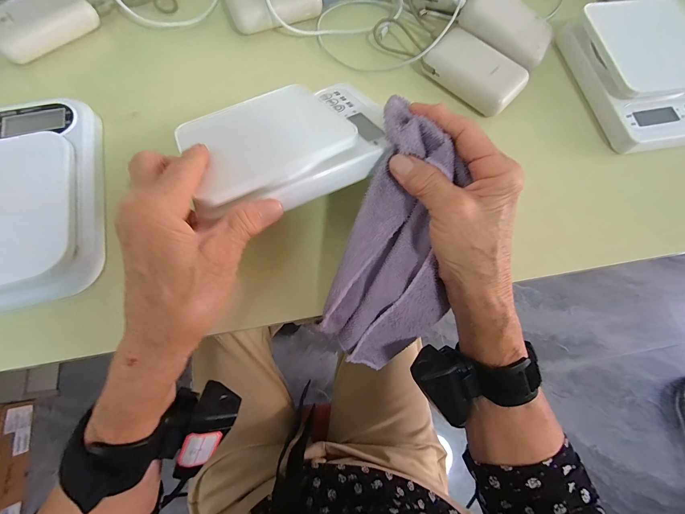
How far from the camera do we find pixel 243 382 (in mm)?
461

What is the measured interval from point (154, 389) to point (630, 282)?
1.37 m

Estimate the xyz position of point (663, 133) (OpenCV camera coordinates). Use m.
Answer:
(0.327, -0.126, 0.300)

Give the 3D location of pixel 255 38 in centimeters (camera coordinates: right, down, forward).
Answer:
(-10.3, -25.8, 34.9)

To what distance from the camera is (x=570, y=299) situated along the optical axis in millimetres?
1015

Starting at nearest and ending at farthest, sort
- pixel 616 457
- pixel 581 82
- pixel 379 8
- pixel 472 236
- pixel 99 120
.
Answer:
pixel 472 236 → pixel 99 120 → pixel 581 82 → pixel 379 8 → pixel 616 457

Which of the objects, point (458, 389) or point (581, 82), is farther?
point (581, 82)

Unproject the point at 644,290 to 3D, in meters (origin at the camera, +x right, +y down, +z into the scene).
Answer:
(1.024, 0.114, 1.002)

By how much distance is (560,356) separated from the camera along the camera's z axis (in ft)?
3.10

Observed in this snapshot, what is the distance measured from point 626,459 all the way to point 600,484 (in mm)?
118

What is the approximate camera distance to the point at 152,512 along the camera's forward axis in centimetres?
22.1

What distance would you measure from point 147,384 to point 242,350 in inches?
13.97

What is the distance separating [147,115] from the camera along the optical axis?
12.38 inches

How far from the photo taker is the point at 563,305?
101.1 centimetres

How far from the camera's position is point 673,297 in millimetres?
997

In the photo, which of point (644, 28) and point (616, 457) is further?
point (616, 457)

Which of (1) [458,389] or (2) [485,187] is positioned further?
(1) [458,389]

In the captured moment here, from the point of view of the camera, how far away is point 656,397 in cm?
93.4

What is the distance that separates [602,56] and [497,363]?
1.122 feet

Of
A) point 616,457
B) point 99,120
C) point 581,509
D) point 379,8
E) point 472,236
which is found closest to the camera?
point 472,236

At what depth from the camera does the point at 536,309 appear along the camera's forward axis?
986 mm

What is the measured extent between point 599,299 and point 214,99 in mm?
1273

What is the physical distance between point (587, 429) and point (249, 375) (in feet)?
3.38
